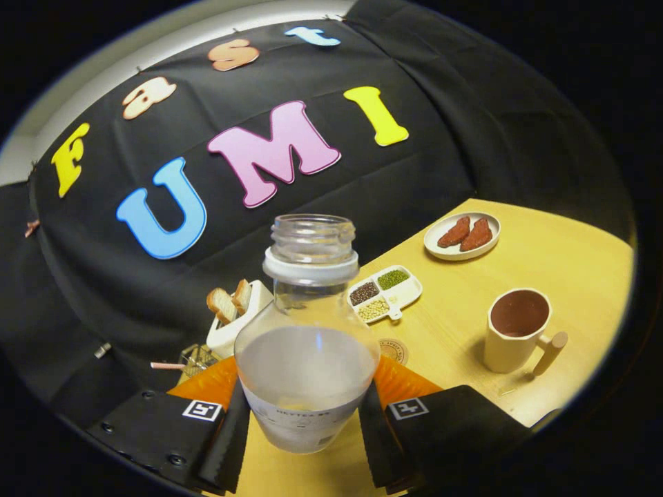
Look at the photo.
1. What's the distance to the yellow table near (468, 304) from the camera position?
34.8 centimeters
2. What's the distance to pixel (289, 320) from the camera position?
8.3 centimeters
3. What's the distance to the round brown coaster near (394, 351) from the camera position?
32.9 centimeters
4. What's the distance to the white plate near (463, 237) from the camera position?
51.4 centimeters
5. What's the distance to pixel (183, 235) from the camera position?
58.6 centimeters
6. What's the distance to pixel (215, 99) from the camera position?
53.7 centimeters
